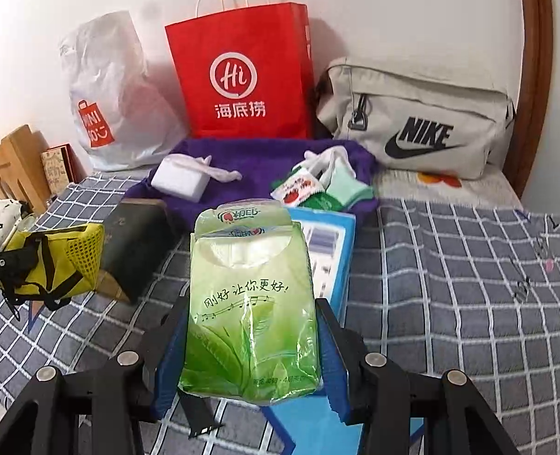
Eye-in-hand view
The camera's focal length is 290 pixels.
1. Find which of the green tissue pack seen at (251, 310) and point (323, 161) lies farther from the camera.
point (323, 161)
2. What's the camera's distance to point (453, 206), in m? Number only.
0.373
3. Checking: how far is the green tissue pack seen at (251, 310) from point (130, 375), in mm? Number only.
49
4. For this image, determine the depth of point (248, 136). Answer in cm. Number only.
50.2
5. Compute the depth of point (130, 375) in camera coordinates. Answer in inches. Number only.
2.5
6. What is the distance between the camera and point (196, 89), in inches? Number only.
18.1
